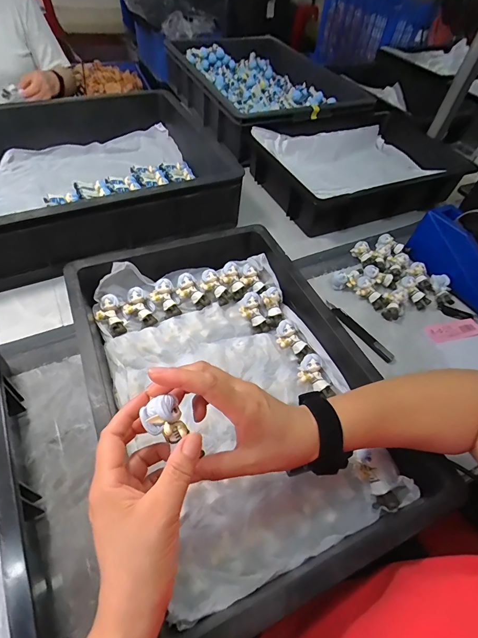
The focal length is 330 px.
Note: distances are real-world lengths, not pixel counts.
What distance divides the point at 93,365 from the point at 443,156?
28.48 inches

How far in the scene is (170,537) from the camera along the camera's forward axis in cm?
21.0

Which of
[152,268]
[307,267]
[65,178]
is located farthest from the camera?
[65,178]

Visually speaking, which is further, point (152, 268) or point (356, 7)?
point (356, 7)

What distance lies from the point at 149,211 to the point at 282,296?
0.275 m

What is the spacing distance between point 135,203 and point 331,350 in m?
0.390

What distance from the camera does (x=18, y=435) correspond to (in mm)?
385

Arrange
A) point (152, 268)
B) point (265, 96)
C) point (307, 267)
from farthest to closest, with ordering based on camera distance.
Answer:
1. point (265, 96)
2. point (307, 267)
3. point (152, 268)

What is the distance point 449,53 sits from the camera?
93.8 cm

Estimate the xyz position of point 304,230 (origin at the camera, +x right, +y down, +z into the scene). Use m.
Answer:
(0.132, -0.179, 0.672)

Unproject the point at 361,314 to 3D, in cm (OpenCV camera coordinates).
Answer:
(20.3, -0.7, 54.9)

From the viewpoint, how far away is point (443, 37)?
956mm

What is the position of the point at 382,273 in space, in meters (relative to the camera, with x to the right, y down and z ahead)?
(0.252, -0.080, 0.583)

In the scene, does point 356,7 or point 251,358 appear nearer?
point 251,358

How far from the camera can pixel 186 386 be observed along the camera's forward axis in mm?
231

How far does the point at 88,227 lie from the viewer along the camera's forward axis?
0.520 meters

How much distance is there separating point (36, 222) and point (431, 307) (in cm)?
62.8

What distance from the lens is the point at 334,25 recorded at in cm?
164.1

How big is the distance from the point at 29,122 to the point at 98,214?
359 millimetres

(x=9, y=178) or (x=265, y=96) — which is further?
(x=265, y=96)

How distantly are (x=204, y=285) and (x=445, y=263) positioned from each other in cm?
40.4

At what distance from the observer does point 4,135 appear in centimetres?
67.2

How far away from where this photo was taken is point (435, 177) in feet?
2.114
